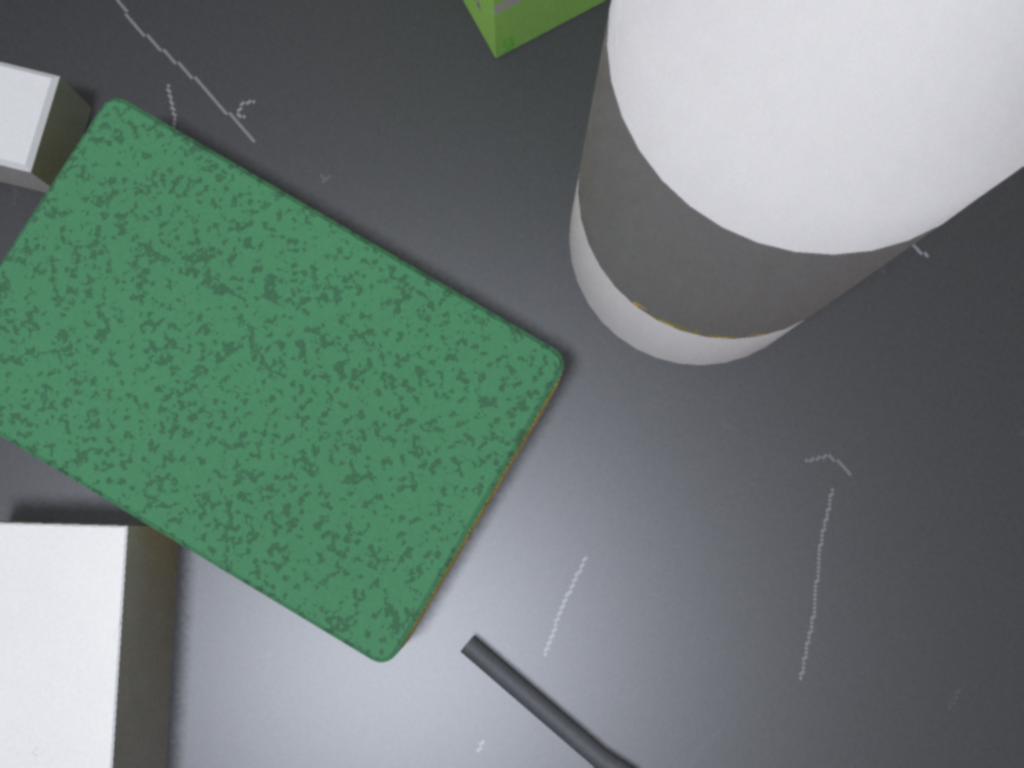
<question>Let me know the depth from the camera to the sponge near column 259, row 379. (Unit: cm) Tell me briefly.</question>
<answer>The depth is 24.6 centimetres.</answer>
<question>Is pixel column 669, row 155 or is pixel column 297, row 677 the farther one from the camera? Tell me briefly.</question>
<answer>Probably pixel column 297, row 677.</answer>
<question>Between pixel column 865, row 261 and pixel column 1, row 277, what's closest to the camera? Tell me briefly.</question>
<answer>Pixel column 865, row 261 is closer.</answer>
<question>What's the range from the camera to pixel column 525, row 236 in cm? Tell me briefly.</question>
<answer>The camera is 28.1 centimetres from pixel column 525, row 236.</answer>
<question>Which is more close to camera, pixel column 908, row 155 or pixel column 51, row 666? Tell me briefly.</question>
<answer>Pixel column 908, row 155 is nearer.</answer>
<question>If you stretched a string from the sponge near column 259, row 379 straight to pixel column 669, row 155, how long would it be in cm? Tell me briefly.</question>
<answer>I'd say 11.9 centimetres.</answer>
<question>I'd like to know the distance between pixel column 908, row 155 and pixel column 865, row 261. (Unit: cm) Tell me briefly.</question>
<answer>roughly 4.2 centimetres</answer>
